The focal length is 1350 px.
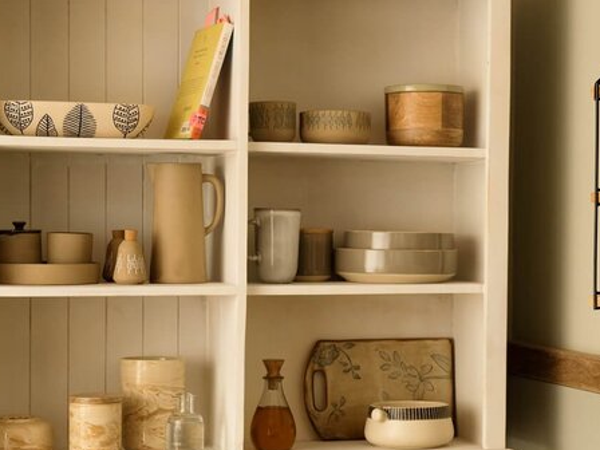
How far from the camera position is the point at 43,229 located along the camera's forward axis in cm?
284

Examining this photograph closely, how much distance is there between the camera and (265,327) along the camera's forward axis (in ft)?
9.72

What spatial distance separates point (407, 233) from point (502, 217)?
8.3 inches

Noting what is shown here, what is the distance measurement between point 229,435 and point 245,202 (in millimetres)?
467

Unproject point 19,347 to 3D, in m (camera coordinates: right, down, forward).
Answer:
(-0.58, 0.25, 2.84)

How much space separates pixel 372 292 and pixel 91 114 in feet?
2.12

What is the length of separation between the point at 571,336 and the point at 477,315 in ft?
0.67

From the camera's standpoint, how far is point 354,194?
3.01 metres

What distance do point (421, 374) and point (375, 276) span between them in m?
0.36

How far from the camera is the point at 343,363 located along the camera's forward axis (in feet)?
9.79

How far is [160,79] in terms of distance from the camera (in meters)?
2.90

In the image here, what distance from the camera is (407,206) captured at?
9.94 feet

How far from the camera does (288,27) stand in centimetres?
297

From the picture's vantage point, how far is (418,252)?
9.04ft

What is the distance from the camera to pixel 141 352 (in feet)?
9.52

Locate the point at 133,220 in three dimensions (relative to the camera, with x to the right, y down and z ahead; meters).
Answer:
(-0.35, -0.01, 2.89)

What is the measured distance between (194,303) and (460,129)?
679 millimetres

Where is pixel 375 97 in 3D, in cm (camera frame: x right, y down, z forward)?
(17, -29, 302)
